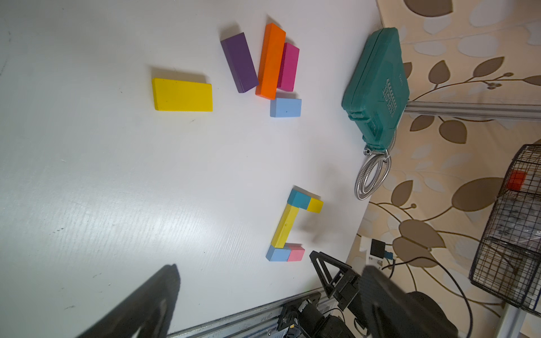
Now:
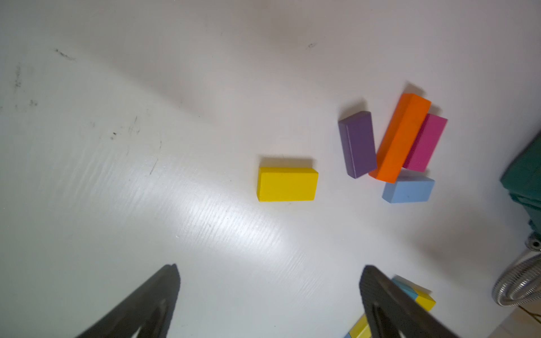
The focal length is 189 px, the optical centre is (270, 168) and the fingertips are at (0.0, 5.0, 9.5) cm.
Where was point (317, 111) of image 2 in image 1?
[198, 30]
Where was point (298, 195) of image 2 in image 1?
[196, 105]
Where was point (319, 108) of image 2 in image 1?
[200, 27]
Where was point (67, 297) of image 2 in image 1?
out of view
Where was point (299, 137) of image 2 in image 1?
[187, 51]
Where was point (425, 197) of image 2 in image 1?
[298, 112]
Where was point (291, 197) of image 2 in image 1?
[190, 106]
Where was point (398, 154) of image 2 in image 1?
[271, 75]
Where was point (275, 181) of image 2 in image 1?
[172, 90]
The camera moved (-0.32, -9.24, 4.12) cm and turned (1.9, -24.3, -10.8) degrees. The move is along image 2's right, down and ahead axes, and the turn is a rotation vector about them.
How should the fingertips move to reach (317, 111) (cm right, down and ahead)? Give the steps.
In image 1: (198, 30)
Lens distortion: small
Corrected for the turn = (198, 30) rotated by (-1.9, 24.3, 10.8) degrees = (306, 41)
Parallax in y = 41 − 111 = -70 px
Pixels from centre = 41 − 168 = -127 px
Depth = (focal length × move down − pixels from centre × move ahead) ÷ parallax = (189 × (-9.24) − (-127) × 4.12) ÷ (-70) = (-1746.36 − (-523.24)) ÷ (-70) = -1223.12 ÷ (-70) = 17.5 cm
Right of the camera ≈ 4.4 cm
Down from the camera ≈ -4.9 cm
Offset = (right, down, depth) − fingertips = (4.4, -4.9, 17.5) − (0.0, 5.0, 9.5) = (4.4, -9.9, 8.0) cm
Between the fingers? no
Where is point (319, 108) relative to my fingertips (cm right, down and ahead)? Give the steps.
In image 1: (200, 27)
Lens distortion: small
Corrected for the turn = (200, 27) rotated by (-1.9, 24.3, 10.8) degrees = (308, 38)
Parallax in y = 38 − 108 = -70 px
Pixels from centre = 38 − 168 = -130 px
Depth = (focal length × move down − pixels from centre × move ahead) ÷ parallax = (189 × (-9.24) − (-130) × 4.12) ÷ (-70) = (-1746.36 − (-535.6)) ÷ (-70) = -1210.76 ÷ (-70) = 17.3 cm
Right of the camera ≈ 4.5 cm
Down from the camera ≈ -5.2 cm
Offset = (right, down, depth) − fingertips = (4.5, -5.2, 17.3) − (0.0, 5.0, 9.5) = (4.5, -10.2, 7.8) cm
Between the fingers? no
